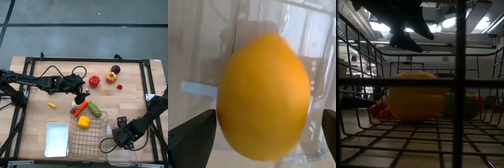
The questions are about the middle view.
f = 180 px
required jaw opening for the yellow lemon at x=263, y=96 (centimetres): 5.5
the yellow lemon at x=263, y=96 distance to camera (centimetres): 9.7
